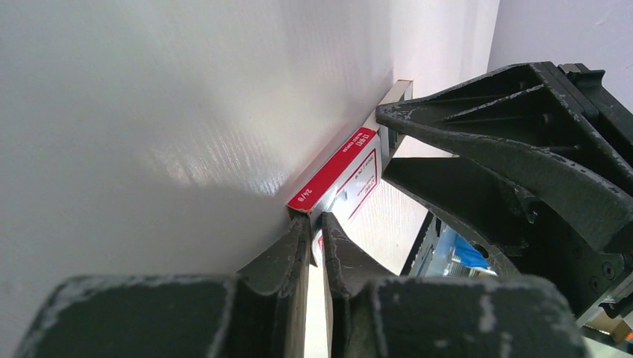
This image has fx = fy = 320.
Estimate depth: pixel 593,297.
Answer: 12.6 cm.
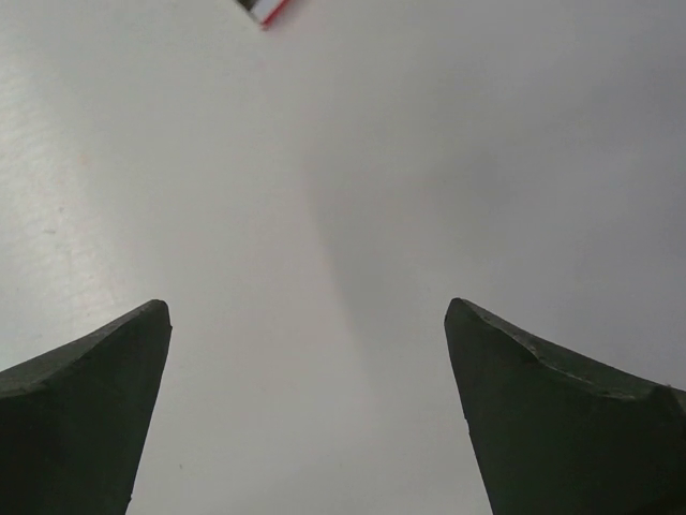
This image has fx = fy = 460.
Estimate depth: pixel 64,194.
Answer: 21.7 cm.
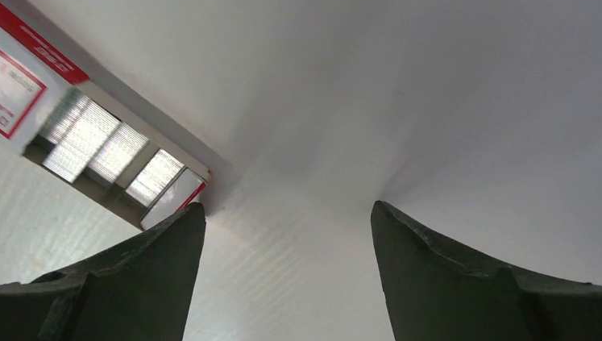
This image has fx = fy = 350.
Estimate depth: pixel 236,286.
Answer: 17.1 cm.
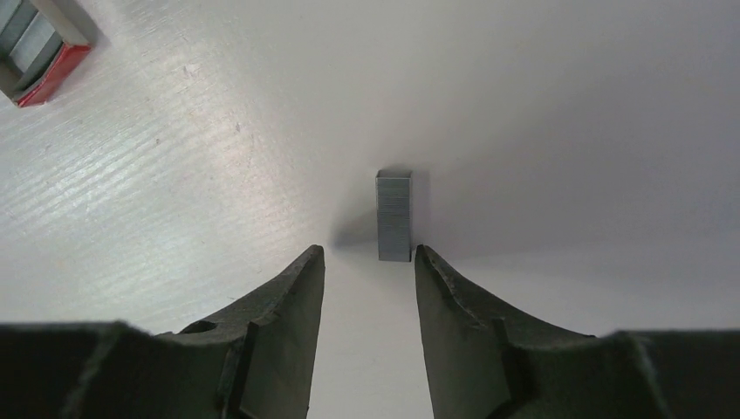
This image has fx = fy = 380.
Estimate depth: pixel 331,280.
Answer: 16.4 cm.
